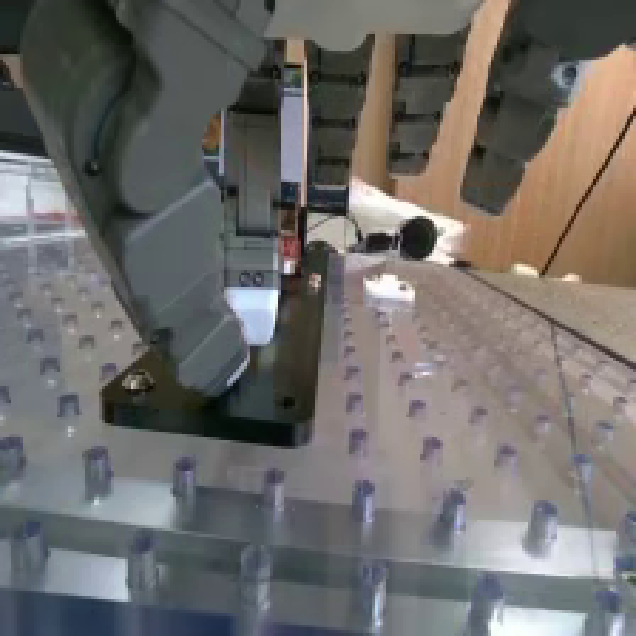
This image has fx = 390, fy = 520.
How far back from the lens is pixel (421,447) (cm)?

Pixel (421,447) sits about 13.0 cm away.

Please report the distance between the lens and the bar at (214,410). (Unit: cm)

The depth is 12.2 cm.

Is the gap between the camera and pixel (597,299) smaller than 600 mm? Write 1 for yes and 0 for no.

1

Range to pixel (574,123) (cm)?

It's about 273.4 cm away.

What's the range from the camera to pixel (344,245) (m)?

1.279 m or so.

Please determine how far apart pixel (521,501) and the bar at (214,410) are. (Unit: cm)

The distance is about 9.3 cm.

